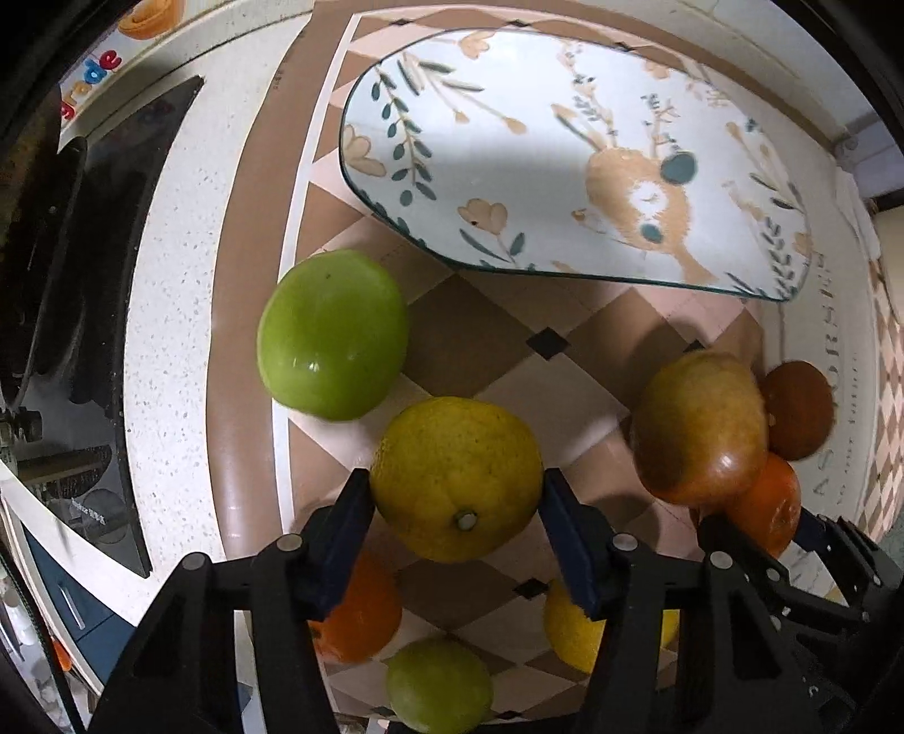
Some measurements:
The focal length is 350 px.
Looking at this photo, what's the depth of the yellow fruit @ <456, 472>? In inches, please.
around 3.5 in

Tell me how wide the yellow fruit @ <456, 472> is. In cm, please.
around 5.2 cm

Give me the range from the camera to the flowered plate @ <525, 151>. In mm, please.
around 137 mm

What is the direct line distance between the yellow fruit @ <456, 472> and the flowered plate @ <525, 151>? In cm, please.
around 14.7 cm

